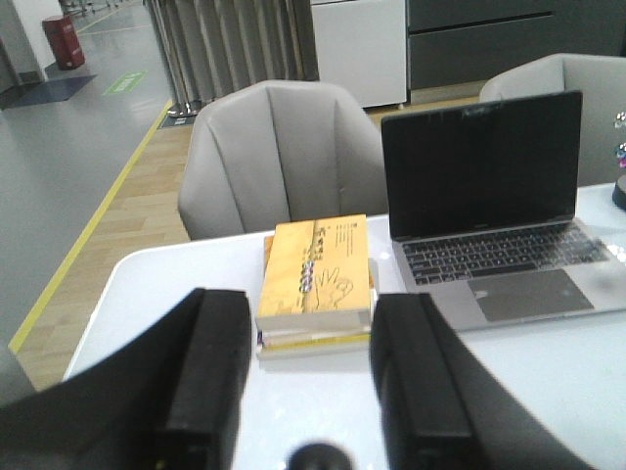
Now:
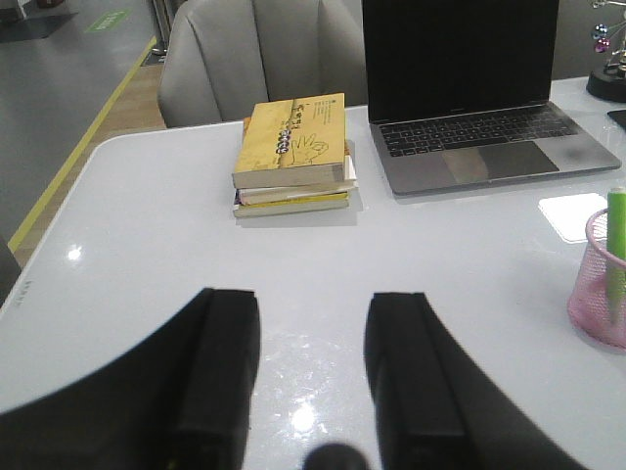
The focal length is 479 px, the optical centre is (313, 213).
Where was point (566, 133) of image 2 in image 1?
[597, 259]
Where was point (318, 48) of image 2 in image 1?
[335, 146]
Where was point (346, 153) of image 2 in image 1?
[371, 286]
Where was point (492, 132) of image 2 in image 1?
[519, 256]
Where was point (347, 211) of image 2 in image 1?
hidden
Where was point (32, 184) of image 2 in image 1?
[49, 255]
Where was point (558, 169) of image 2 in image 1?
[593, 306]
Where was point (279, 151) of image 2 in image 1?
[302, 289]
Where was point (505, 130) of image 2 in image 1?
[533, 254]
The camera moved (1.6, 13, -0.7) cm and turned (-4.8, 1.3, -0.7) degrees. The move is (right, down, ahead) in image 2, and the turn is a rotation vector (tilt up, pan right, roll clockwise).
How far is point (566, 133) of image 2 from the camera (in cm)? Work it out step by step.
In image 1: (597, 259)
Lens distortion: small
With the camera's turn undone = (597, 259) rotated by (4.8, -1.3, 0.7) degrees = (581, 222)
Shift in y = 222 − 133 = 89 px
Pixels from centre = 222 − 213 = 9 px
Depth = (focal length × move down − pixels from centre × move ahead) ÷ shift = (479 × 13 − 9 × (-0.7)) ÷ 89 = (6227 − (-6.3)) ÷ 89 = 6233.3 ÷ 89 = 70.0 cm
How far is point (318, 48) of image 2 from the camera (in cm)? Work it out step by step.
In image 1: (335, 146)
Lens distortion: small
With the camera's turn undone = (335, 146) rotated by (4.8, -1.3, 0.7) degrees = (325, 105)
Shift in y = 105 − 48 = 57 px
Pixels from centre = 105 − 213 = -108 px
Depth = (focal length × move down − pixels from centre × move ahead) ÷ shift = (479 × 13 − (-108) × (-0.7)) ÷ 57 = (6227 − 75.6) ÷ 57 = 6151.4 ÷ 57 = 107.9 cm
